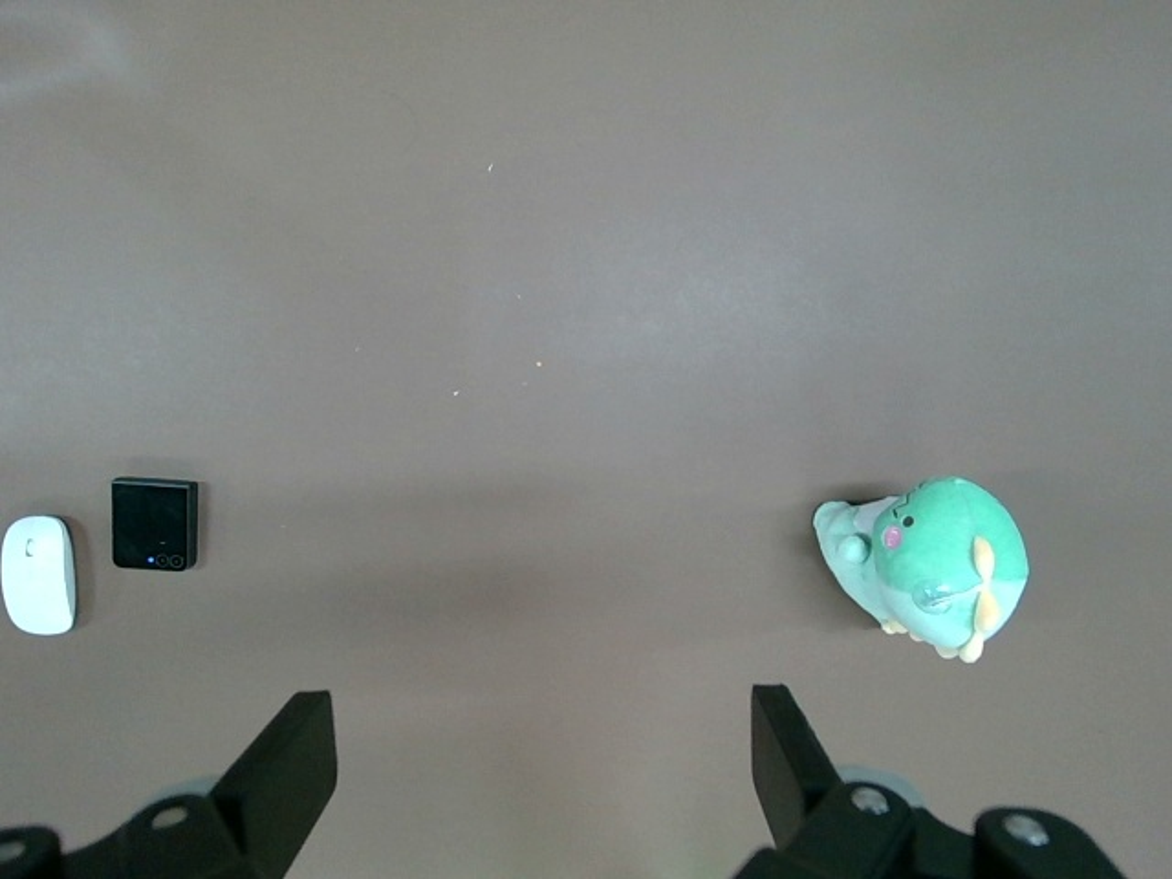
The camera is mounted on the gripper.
**Quick check: width of the phone at (x=154, y=526)?
[A] 1 inch
[B] 3 inches
[C] 13 inches
[D] 6 inches**
[B] 3 inches

**Please estimate how far the phone at (x=154, y=526) lies from the mouse at (x=39, y=575).
[A] 8 inches
[B] 5 inches
[C] 3 inches
[D] 12 inches**
[B] 5 inches

